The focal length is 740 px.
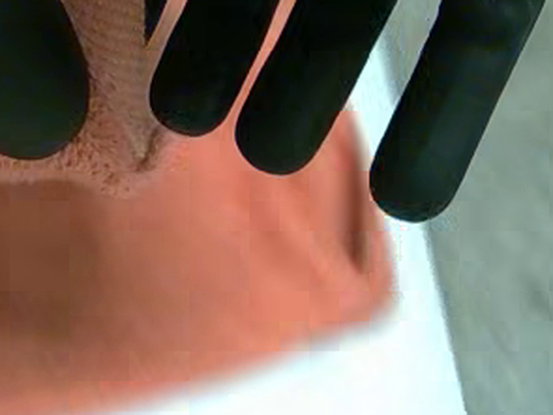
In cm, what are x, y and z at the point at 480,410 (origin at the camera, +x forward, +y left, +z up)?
(51.8, -13.5, -13.6)

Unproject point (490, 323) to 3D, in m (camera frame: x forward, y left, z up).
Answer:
(0.529, -0.144, -0.079)

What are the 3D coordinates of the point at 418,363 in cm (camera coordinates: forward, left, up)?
(48.1, -8.8, -9.8)

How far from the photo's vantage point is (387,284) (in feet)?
1.519

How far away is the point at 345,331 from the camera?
41.8 cm

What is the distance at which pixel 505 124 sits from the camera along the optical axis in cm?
55.4

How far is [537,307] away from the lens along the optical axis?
51.6 centimetres

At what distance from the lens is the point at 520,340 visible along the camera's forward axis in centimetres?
51.6

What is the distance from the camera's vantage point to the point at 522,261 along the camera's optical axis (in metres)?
0.528

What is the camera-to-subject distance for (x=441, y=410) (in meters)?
0.486

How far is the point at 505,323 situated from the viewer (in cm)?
52.4

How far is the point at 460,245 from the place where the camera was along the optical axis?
1.812ft

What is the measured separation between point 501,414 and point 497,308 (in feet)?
0.228
